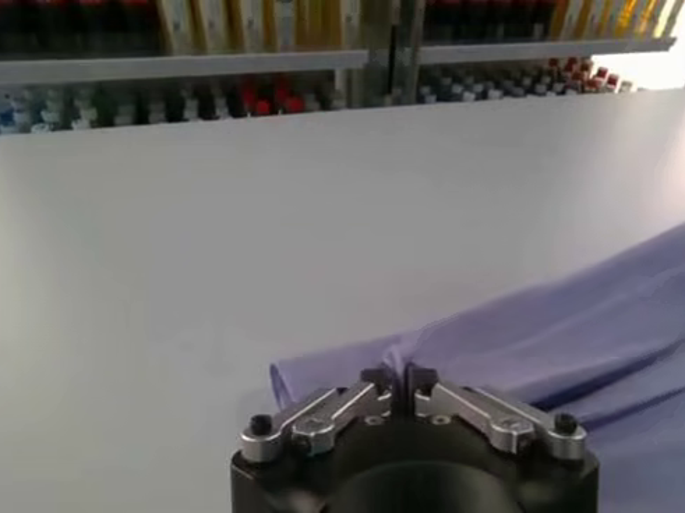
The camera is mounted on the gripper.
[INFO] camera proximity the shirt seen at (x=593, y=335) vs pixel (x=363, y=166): shirt seen at (x=593, y=335)
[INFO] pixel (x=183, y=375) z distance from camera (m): 0.265
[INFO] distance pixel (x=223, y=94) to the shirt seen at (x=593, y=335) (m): 1.121
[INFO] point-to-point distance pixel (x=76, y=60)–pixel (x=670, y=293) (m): 1.024
